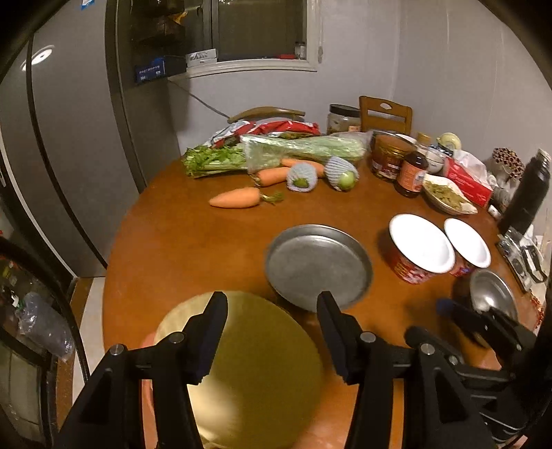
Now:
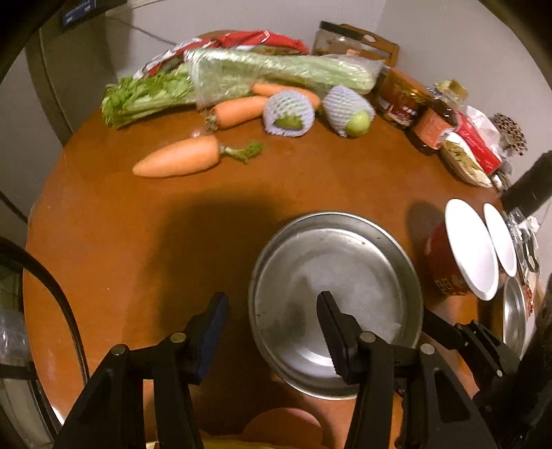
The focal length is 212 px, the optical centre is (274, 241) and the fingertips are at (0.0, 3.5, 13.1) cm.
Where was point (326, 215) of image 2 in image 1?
[313, 227]
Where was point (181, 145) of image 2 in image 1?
[238, 191]
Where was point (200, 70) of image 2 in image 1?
[250, 149]
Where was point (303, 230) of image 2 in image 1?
[299, 236]
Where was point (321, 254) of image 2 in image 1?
[310, 249]
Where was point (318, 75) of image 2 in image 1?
[320, 151]
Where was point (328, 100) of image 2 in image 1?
[327, 167]
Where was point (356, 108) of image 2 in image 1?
[343, 170]
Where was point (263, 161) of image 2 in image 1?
[285, 205]
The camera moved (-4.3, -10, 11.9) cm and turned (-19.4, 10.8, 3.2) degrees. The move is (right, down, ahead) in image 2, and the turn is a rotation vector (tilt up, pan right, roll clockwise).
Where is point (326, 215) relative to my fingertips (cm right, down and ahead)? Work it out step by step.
Match in image 1: (313, 227)
Lens distortion: small
Without the rotation = (313, 227) rotated by (19.4, -10.8, -3.2) degrees = (271, 150)
Parallax in y = 150 - 215 = -65 px
Pixels from centre = 150 - 241 = -91 px
Depth = (focal length * move down - pixels from centre * move ahead) / parallax = (212 * (-10) - (-91) * 11.9) / (-65) = (-2120 - (-1082.9)) / (-65) = -1037.1 / (-65) = 16.0 cm
Right of the camera ~ 4.1 cm
Down from the camera ~ -2.1 cm
From the fingertips = (right, down, depth) - fingertips = (4.1, -2.1, 16.0) - (0.0, 3.5, 13.1) = (4.1, -5.6, 2.9) cm
Between the fingers? no
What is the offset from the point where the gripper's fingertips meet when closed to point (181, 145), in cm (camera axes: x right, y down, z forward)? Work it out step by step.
Match in image 1: (238, 191)
Lens distortion: too large to triangulate
Depth by eye ~ 16.0 cm
Right of the camera ~ -8.1 cm
Down from the camera ~ -8.5 cm
From the fingertips = (right, down, depth) - fingertips = (-8.1, -8.5, 16.0) - (0.0, 3.5, 13.1) = (-8.1, -12.0, 2.9) cm
Between the fingers? no
